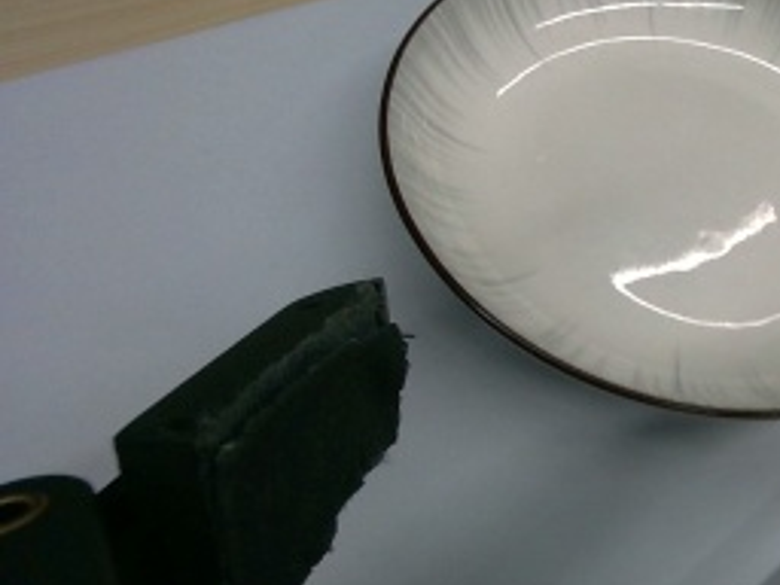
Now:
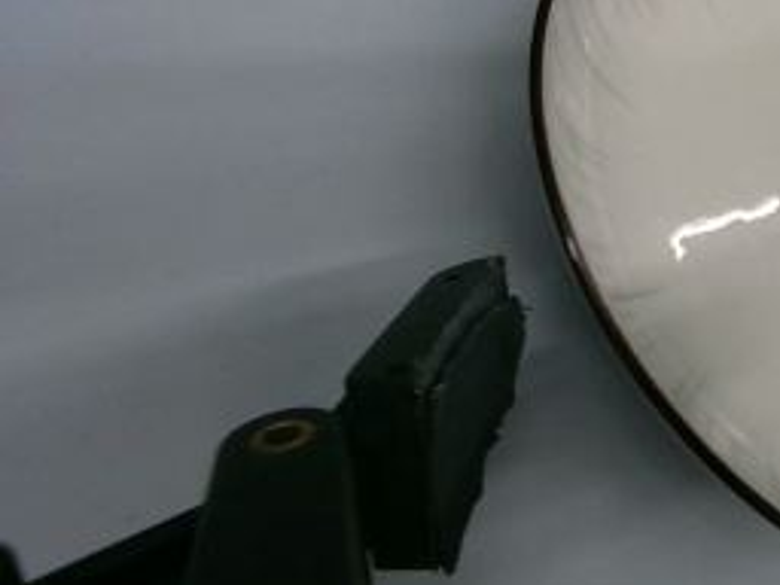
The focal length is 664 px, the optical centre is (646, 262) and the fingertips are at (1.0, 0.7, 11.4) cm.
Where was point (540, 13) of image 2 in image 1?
[382, 111]
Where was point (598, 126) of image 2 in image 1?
[452, 171]
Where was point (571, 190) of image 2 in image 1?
[431, 219]
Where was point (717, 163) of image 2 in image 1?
[570, 170]
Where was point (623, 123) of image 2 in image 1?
[478, 164]
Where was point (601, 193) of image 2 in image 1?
[461, 217]
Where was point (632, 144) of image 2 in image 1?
[489, 177]
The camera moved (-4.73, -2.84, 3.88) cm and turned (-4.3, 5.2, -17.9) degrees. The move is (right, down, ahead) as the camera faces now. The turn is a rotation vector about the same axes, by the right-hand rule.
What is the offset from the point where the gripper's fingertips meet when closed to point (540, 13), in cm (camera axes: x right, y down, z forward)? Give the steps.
Match in image 1: (382, 111)
Lens distortion: small
With the camera's turn undone = (382, 111) rotated by (4.3, -5.2, 17.9) degrees = (375, -38)
Disparity in x = 375 − 540 = -165 px
Pixels from centre = 375 − 646 = -271 px
Depth = (focal length × move right − pixels from centre × move ahead) / disparity = (664 × (-4.73) − (-271) × 3.88) / (-165) = (-3140.72 − (-1051.48)) / (-165) = -2089.24 / (-165) = 12.7 cm
Right of the camera = (x − centre x) × depth / focal length = (540 − 646) × 12.7 / 664 = -2.0 cm
Down from the camera = (y − centre y) × depth / focal length = (13 − 262) × 12.7 / 664 = -4.8 cm
Offset = (right, down, depth) − fingertips = (-2.0, -4.8, 12.7) − (1.0, 0.7, 11.4) = (-3.0, -5.5, 1.3) cm
Would the fingertips close on that exact spot? no
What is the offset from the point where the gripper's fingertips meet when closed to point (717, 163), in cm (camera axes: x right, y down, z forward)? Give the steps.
Match in image 1: (570, 170)
Lens distortion: small
With the camera's turn undone = (570, 170) rotated by (4.3, -5.2, 17.9) degrees = (548, 89)
Disparity in x = 548 − 717 = -169 px
Pixels from centre = 548 − 646 = -98 px
Depth = (focal length × move right − pixels from centre × move ahead) / disparity = (664 × (-4.73) − (-98) × 3.88) / (-169) = (-3140.72 − (-380.24)) / (-169) = -2760.48 / (-169) = 16.3 cm
Right of the camera = (x − centre x) × depth / focal length = (717 − 646) × 16.3 / 664 = 1.7 cm
Down from the camera = (y − centre y) × depth / focal length = (163 − 262) × 16.3 / 664 = -2.4 cm
Offset = (right, down, depth) − fingertips = (1.7, -2.4, 16.3) − (1.0, 0.7, 11.4) = (0.7, -3.1, 4.9) cm
Would the fingertips close on that exact spot? no
